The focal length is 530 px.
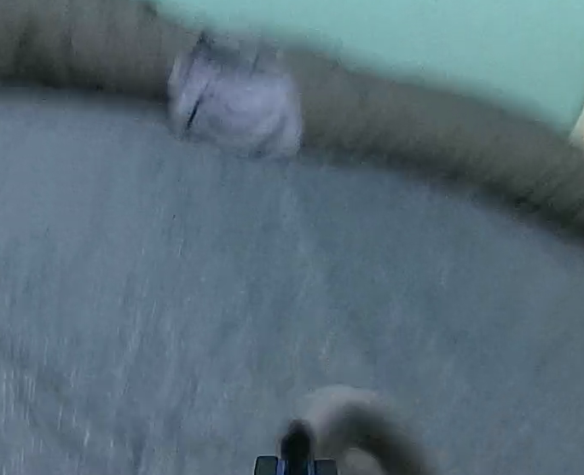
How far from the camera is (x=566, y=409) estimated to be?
0.503 meters

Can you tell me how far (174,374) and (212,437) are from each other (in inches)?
2.32

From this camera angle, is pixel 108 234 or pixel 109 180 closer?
pixel 108 234

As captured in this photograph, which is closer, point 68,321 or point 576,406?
point 68,321

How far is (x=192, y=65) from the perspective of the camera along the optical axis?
2.540 feet

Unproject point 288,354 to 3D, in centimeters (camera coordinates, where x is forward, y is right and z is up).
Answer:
(42.4, -0.3, -9.6)

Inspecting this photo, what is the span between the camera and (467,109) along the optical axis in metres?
1.040

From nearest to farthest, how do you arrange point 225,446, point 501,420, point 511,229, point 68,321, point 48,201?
point 225,446, point 68,321, point 501,420, point 48,201, point 511,229

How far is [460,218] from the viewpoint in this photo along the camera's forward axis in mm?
926

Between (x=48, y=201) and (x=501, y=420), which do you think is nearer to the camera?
(x=501, y=420)

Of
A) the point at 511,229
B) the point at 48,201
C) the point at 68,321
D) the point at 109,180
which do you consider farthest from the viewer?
the point at 511,229

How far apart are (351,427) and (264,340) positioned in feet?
0.961

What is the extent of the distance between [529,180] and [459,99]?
0.763 feet

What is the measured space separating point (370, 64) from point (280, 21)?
0.240m

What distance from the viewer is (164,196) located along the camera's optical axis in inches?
23.35

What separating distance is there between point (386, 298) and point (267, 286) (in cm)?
14.2

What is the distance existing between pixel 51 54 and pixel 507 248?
0.814 m

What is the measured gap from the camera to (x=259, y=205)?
660 mm

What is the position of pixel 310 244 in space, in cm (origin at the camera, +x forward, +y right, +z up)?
(61.5, 2.2, -0.8)

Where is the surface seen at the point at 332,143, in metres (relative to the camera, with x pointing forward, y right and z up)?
(0.895, 0.068, 0.162)

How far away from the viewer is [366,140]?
912 mm

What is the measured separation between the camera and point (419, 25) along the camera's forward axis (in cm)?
119.5

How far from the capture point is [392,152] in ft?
3.054
